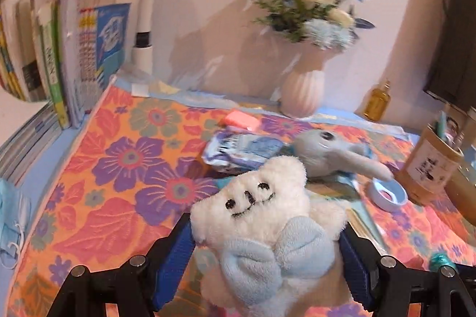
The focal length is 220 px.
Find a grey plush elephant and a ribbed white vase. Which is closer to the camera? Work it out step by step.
Grey plush elephant: at (325, 153), depth ~ 22.8 cm
Ribbed white vase: at (303, 88), depth ~ 42.2 cm
Depths: 22.8 < 42.2
Closer to the camera: grey plush elephant
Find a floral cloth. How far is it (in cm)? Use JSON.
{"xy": [134, 171], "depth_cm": 25.2}
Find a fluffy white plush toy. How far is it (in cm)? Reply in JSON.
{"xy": [273, 240], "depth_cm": 9.0}
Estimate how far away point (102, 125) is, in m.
0.290
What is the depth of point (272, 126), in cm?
41.4
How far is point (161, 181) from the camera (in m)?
0.252
